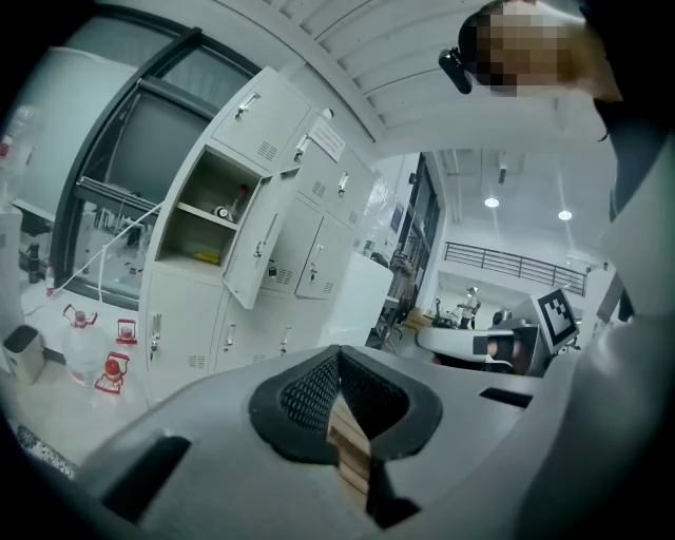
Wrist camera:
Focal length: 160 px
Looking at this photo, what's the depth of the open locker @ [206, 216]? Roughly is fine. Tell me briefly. It's about 0.47 meters away.
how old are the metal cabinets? can't tell from the photo
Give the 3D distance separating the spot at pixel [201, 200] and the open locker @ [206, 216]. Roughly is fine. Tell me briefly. My estimate is 0.32 meters.
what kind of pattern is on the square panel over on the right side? black and white blocky marker pattern
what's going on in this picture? a fisheye view over a grey gripper shows a room with pale metal lockers, one of them open, big clear bottles with red caps on the left, and a person with a blurred face at the top right.
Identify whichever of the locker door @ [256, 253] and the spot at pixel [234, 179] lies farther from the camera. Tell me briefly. The spot at pixel [234, 179], I'd say.
